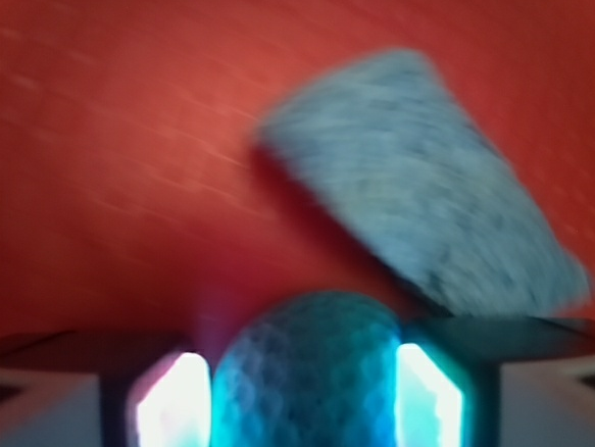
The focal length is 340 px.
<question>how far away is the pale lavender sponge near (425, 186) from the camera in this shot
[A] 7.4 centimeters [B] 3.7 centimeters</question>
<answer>[A] 7.4 centimeters</answer>
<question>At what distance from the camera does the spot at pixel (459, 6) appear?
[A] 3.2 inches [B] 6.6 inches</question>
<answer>[A] 3.2 inches</answer>
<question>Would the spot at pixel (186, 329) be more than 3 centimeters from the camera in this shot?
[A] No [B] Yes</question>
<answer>[B] Yes</answer>
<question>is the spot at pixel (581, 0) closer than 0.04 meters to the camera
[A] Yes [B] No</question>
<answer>[B] No</answer>
